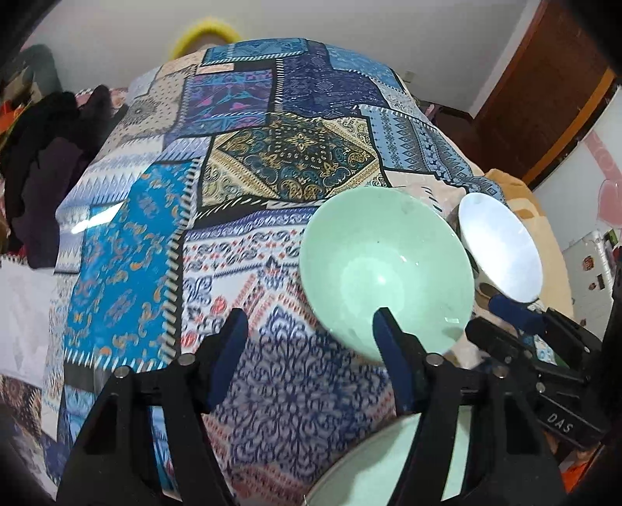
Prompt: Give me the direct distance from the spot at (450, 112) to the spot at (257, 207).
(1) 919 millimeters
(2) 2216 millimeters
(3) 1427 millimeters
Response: (2) 2216 millimeters

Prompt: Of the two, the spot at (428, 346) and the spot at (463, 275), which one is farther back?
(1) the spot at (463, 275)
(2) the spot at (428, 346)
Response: (1) the spot at (463, 275)

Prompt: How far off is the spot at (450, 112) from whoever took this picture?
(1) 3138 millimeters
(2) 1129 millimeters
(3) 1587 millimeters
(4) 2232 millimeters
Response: (3) 1587 millimeters

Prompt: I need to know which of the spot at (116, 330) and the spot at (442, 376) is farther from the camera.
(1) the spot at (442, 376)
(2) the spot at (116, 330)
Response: (2) the spot at (116, 330)

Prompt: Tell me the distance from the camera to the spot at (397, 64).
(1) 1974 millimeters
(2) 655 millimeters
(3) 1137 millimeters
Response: (3) 1137 millimeters

